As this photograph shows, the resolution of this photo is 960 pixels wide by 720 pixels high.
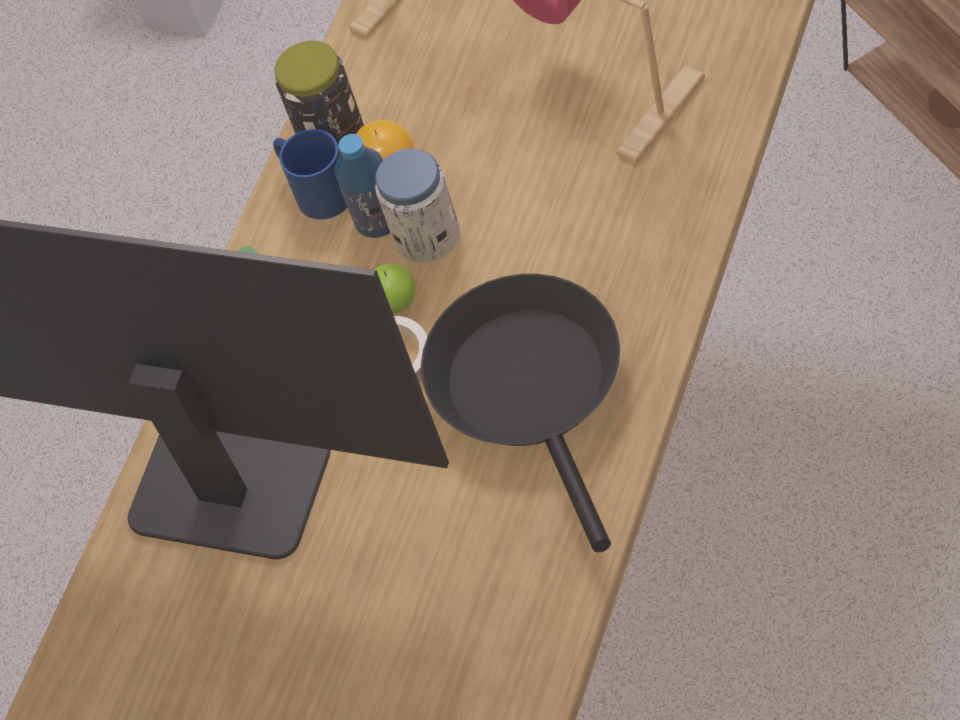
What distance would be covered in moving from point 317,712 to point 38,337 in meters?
0.52

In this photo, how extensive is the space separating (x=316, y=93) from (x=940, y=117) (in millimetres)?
1282

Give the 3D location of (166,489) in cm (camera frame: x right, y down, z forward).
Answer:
(-37.6, 15.6, 252.3)

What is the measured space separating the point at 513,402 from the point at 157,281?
54.8cm

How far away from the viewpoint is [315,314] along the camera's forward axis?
209.3 cm

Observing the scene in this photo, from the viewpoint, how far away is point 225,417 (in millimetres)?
2353

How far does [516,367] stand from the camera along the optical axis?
2.54 meters

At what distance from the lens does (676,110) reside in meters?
2.70

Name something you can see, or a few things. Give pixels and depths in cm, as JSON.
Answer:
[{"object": "monitor", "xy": [213, 373], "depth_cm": 226.7}, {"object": "bottle", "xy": [361, 186], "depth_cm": 259.1}]

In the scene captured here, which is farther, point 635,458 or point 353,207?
point 353,207

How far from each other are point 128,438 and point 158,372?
3.878 ft

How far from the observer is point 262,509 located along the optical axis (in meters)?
2.48

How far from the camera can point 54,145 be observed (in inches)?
149.83

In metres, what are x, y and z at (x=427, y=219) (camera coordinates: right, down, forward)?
(-0.064, -0.172, 2.569)

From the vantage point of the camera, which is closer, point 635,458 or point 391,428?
point 391,428

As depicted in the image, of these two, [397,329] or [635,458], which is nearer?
[397,329]

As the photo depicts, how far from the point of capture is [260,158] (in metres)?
3.71

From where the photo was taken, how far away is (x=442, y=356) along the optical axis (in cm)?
254.4
